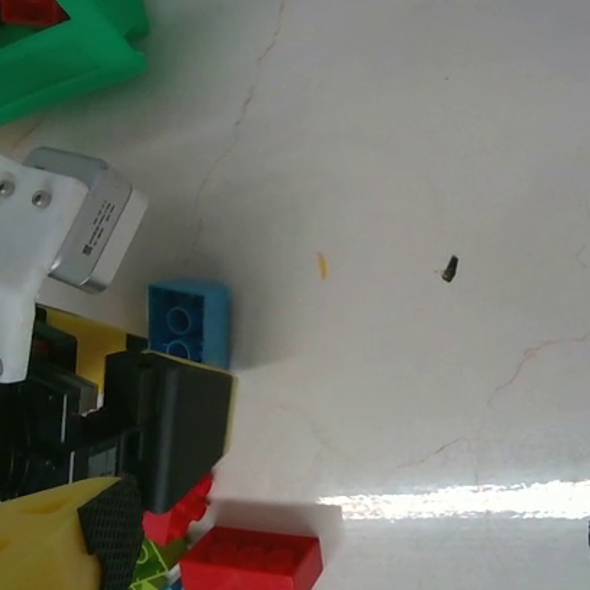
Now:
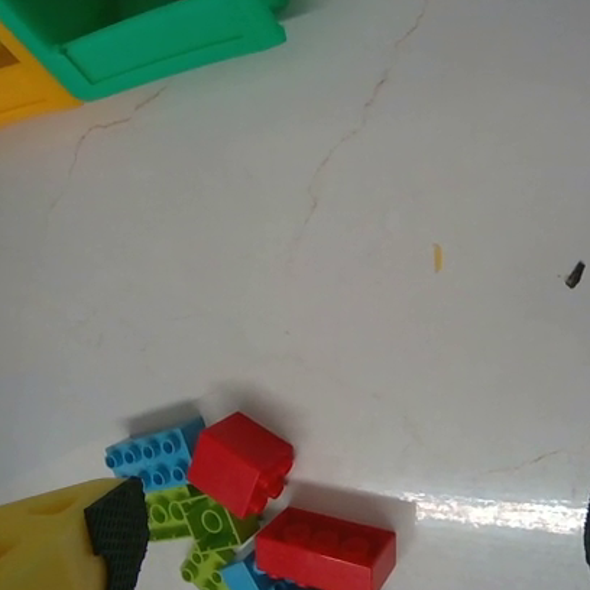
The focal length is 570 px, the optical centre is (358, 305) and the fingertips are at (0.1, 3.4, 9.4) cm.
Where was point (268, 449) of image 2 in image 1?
[183, 473]
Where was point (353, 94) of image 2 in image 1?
[223, 114]
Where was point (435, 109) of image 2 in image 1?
[303, 121]
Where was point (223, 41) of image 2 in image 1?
[82, 72]
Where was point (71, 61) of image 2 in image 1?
out of view
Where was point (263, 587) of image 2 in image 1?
out of view
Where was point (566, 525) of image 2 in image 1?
[473, 510]
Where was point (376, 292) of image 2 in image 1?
[269, 306]
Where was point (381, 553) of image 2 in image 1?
[303, 560]
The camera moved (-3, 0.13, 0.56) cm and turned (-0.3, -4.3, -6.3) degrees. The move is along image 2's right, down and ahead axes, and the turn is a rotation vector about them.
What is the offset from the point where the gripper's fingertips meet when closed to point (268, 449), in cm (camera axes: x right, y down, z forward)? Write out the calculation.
In image 1: (183, 473)
Lens distortion: small
Corrected for the turn = (183, 473) rotated by (0.3, 4.3, 6.3) degrees = (212, 449)
Parallax in x = 212 - 268 = -56 px
Pixels from centre = 212 - 358 = -146 px
Depth = (focal length · move right - pixels from centre · move ahead) / parallax = (570 · (-3) - (-146) · 0.56) / (-56) = (-1710 - (-81.76)) / (-56) = -1628.24 / (-56) = 29.1 cm
Right of the camera = (x - centre x) · depth / focal length = (268 - 358) · 29.1 / 570 = -4.6 cm
Down from the camera = (y - centre y) · depth / focal length = (449 - 305) · 29.1 / 570 = 7.4 cm
From the fingertips = (right, down, depth) - fingertips = (-4.6, 7.4, 29.1) - (0.1, 3.4, 9.4) = (-4.7, 4.0, 19.7) cm
Is that point where the fingertips would close? no
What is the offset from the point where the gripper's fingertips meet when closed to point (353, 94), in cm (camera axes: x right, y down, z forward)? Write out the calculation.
In image 1: (223, 114)
Lens distortion: small
Corrected for the turn = (223, 114) rotated by (0.3, 4.3, 6.3) degrees = (289, 102)
Parallax in x = 289 - 353 = -64 px
Pixels from centre = 289 - 358 = -69 px
Depth = (focal length · move right - pixels from centre · move ahead) / parallax = (570 · (-3) - (-69) · 0.56) / (-64) = (-1710 - (-38.64)) / (-64) = -1671.36 / (-64) = 26.1 cm
Right of the camera = (x - centre x) · depth / focal length = (353 - 358) · 26.1 / 570 = -0.2 cm
Down from the camera = (y - centre y) · depth / focal length = (94 - 305) · 26.1 / 570 = -9.7 cm
From the fingertips = (right, down, depth) - fingertips = (-0.2, -9.7, 26.1) - (0.1, 3.4, 9.4) = (-0.3, -13.1, 16.7) cm
Is that point where the fingertips would close? no
